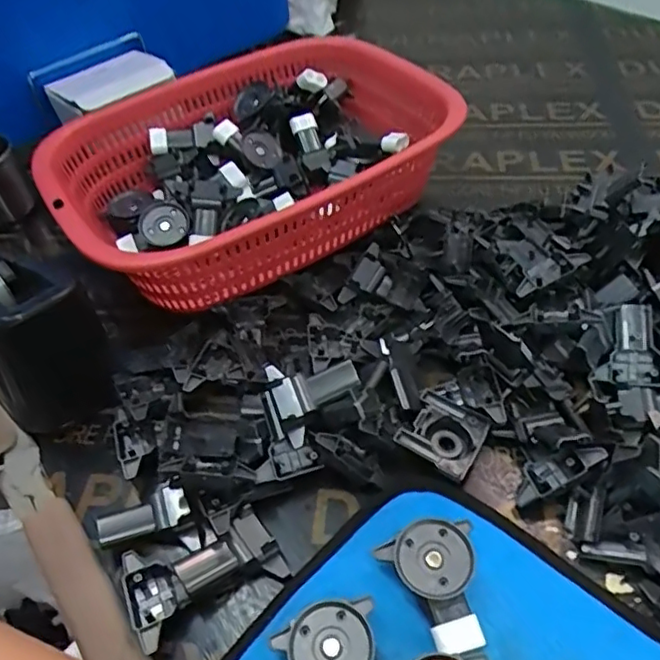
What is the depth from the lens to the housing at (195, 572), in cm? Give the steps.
Edges: (129, 618), (273, 536)
Actual size across the line of sight ≈ 9.6 cm
Size in pixels = √((273 - 129)² + (618 - 536)²) = 166 px
Focal length ≈ 600 px
Distance = focal length × actual size / size in pixels = 600 × 9.6 / 166 = 34.7 cm
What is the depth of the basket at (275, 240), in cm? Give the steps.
Edges: (73, 246), (455, 90)
Actual size across the line of sight ≈ 37.9 cm
Size in pixels = √((455 - 73)² + (246 - 90)²) = 413 px
Distance = focal length × actual size / size in pixels = 600 × 37.9 / 413 = 55.1 cm
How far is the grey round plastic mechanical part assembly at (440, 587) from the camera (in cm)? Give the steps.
Edges: (439, 519), (439, 653)
Actual size across the line of sight ≈ 7.3 cm
Size in pixels = 653 - 519 = 134 px
Distance = focal length × actual size / size in pixels = 600 × 7.3 / 134 = 32.7 cm
